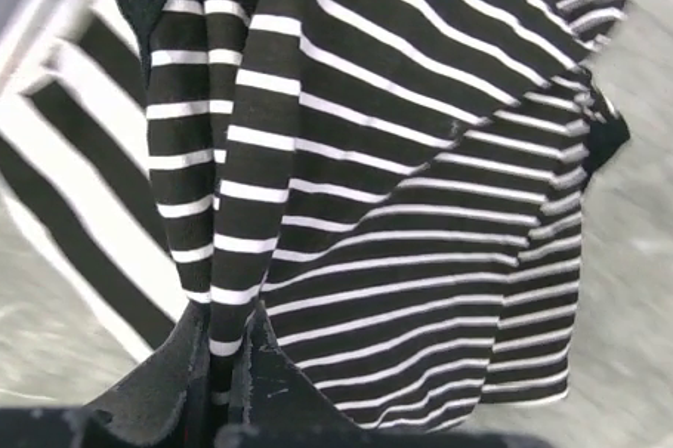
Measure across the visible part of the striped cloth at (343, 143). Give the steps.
True span ≈ 26.5 cm
Edges: (32, 90), (584, 185)
Span in pixels = sqrt((584 - 32)^2 + (185 - 90)^2) = 560 px
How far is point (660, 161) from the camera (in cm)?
24.7
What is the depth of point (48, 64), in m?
0.292
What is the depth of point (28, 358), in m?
0.330
